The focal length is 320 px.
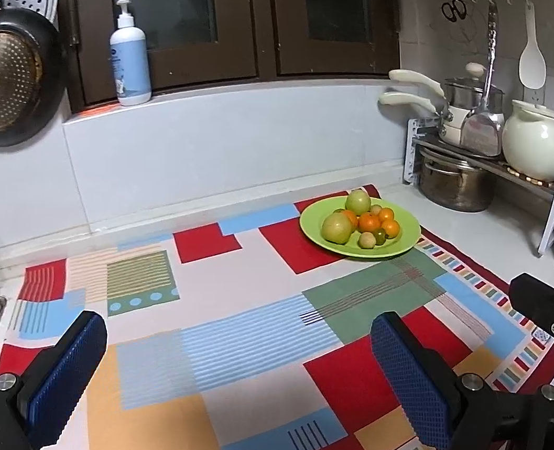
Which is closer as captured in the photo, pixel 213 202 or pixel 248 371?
pixel 248 371

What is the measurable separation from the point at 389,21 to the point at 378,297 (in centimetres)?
66.6

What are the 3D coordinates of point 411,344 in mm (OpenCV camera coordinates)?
(42, 36, 88)

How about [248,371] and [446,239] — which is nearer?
[248,371]

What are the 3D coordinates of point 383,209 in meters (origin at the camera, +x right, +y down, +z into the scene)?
(0.200, -0.028, 0.580)

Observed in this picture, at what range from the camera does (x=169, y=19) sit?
0.479 m

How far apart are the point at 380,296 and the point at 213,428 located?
0.901 feet

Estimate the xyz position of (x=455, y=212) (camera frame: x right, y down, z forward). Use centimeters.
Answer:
(39.8, -2.6, 63.6)

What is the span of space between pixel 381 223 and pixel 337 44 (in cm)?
40.5

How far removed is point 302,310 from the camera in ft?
1.334

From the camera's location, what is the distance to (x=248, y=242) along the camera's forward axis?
0.552m

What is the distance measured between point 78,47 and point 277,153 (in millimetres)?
426

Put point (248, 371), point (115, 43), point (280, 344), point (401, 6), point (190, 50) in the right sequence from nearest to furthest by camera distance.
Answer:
point (248, 371) < point (280, 344) < point (115, 43) < point (190, 50) < point (401, 6)

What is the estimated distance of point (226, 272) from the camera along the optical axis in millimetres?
479

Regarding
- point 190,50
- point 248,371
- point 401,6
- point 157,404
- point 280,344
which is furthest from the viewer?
point 401,6

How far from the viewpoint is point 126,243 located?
1.749ft

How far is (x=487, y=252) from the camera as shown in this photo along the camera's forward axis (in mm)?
496

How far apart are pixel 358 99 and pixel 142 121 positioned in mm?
438

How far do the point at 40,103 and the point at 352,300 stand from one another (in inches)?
20.90

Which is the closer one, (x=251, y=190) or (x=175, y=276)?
(x=175, y=276)

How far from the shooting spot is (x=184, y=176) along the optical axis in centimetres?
55.0

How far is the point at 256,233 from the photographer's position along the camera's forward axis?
578 mm

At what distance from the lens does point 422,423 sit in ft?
0.224
